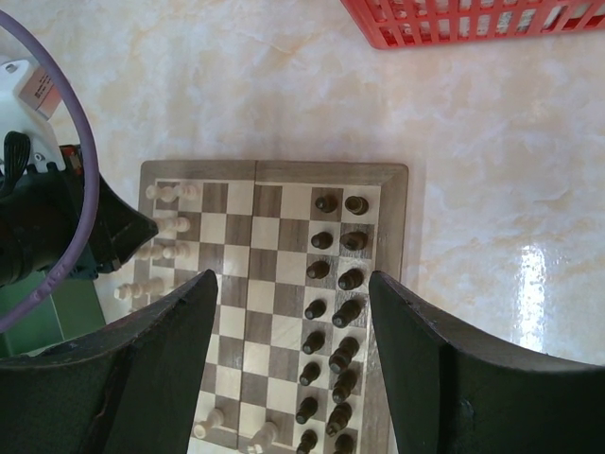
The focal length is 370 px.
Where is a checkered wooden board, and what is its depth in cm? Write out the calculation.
Location: (255, 218)
Edges: (265, 421), (273, 162)
Size in the image = √((273 − 265)² + (421 − 162)²) = 259 px
True size ≈ 25.0 cm
Distance from the camera = focal length × true size ÷ size in the image = 370 × 25.0 ÷ 259 = 35.7 cm
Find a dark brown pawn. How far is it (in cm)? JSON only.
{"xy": [312, 371], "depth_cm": 33.3}
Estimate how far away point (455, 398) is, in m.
0.069
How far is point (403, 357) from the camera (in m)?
0.103
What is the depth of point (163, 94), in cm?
43.1
